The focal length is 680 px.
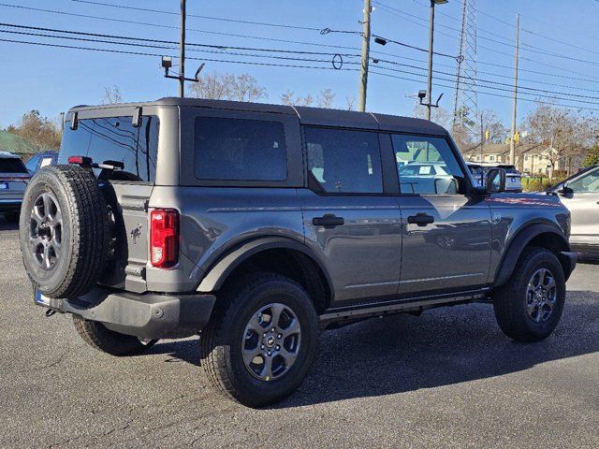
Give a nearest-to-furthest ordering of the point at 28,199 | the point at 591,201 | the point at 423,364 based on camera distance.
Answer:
the point at 28,199 → the point at 423,364 → the point at 591,201

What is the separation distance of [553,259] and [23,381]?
4640 mm

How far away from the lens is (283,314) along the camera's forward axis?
14.8 feet

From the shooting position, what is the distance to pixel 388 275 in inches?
201

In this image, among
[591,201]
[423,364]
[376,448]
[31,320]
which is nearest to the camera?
[376,448]

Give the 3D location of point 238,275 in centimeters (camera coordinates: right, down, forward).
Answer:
(-40, 33, 442)

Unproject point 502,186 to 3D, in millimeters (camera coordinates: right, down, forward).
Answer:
(1720, -322, 5766)

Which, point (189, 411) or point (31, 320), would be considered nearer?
point (189, 411)

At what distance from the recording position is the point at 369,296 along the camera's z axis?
200 inches

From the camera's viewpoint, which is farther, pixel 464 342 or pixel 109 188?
pixel 464 342

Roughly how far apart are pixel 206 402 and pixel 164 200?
1398 mm

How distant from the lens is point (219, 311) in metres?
4.26

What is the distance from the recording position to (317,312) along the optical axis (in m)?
4.91

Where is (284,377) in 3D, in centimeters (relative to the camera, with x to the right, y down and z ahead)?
(-10, 101, 448)

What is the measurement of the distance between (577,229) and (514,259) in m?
5.69

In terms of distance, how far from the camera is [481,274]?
18.9 ft

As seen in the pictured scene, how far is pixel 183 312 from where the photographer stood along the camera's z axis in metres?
4.01

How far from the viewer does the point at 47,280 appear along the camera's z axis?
4270mm

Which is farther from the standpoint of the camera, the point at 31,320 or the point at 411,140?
the point at 31,320

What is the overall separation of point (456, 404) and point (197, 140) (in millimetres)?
2424

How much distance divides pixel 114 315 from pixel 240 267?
33.2 inches

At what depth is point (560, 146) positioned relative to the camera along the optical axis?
7044 centimetres

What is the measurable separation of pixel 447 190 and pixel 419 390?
1757 millimetres
